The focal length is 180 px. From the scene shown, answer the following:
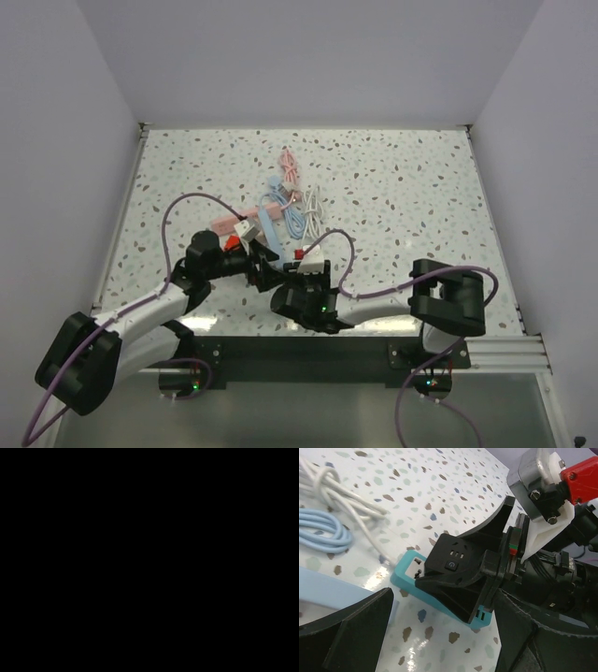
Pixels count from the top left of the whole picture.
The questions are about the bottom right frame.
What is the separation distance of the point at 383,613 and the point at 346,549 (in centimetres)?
16.9

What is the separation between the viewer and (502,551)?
141 millimetres

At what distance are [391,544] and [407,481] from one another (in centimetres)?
15.9

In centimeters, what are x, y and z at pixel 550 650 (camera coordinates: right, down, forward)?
(3.4, 3.0, 6.2)

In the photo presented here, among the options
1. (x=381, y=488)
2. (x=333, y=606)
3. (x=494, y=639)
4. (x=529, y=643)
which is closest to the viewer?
(x=529, y=643)

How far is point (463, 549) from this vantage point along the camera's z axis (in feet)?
0.702

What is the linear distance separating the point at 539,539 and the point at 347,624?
130mm

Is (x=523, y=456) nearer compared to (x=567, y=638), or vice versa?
(x=567, y=638)

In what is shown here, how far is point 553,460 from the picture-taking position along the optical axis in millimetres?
103

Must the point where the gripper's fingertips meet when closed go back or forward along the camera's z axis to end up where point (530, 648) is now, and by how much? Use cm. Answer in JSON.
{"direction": "back", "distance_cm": 7.1}

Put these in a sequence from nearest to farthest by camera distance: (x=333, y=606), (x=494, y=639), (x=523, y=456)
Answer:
1. (x=523, y=456)
2. (x=333, y=606)
3. (x=494, y=639)

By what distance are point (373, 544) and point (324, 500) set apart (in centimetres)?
9.1

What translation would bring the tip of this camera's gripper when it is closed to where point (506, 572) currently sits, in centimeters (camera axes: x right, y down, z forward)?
(5.0, -1.6, -1.1)

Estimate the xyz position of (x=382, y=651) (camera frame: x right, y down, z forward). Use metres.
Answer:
(-0.083, 0.109, 0.217)

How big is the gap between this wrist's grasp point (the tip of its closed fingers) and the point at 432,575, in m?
0.057

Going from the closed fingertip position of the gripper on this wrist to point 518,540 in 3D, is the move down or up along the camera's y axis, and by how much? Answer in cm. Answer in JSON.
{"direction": "up", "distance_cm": 4.1}

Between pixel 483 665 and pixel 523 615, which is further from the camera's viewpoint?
pixel 483 665

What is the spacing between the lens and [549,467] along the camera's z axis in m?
0.102

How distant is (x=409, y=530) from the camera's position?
12.47 inches

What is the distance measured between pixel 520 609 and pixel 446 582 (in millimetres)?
92

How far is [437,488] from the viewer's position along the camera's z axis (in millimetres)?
402

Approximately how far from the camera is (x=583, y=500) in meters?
0.102

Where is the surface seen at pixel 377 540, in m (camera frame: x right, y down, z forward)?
(-0.115, -0.033, 0.280)

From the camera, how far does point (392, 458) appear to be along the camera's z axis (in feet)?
1.252

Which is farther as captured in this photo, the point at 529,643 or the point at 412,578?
the point at 412,578

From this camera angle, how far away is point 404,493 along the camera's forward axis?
0.350 m

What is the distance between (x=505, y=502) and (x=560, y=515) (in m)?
0.072
